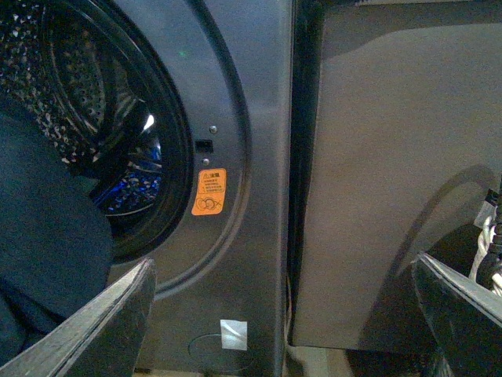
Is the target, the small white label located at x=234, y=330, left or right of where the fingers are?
Left.
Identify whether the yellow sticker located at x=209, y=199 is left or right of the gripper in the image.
Left.
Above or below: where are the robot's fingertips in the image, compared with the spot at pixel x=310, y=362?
Above.
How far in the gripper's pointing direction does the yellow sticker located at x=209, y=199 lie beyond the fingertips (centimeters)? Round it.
23 centimeters.
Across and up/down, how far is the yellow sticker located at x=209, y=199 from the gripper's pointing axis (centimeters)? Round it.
Left: 6 centimeters and down: 12 centimeters.
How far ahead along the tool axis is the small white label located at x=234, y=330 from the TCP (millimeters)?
221 millimeters.
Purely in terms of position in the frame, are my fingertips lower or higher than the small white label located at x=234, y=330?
Higher.
